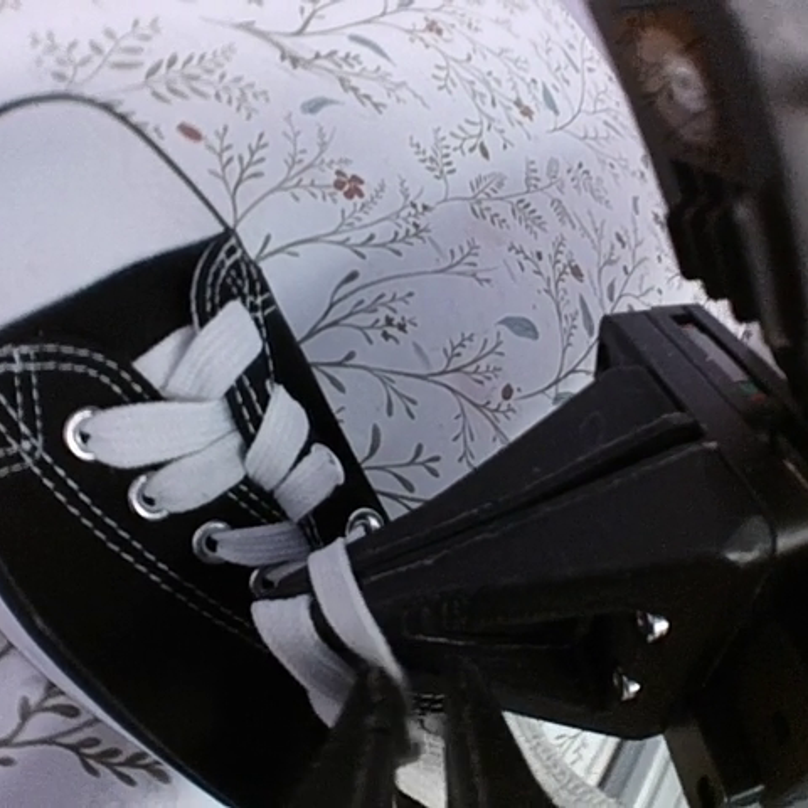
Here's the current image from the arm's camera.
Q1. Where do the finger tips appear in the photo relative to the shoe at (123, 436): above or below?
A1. Below.

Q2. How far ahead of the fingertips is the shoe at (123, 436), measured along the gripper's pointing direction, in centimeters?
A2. About 1.9 cm.

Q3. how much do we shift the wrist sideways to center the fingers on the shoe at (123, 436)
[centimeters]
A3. Left: 5.3 cm.

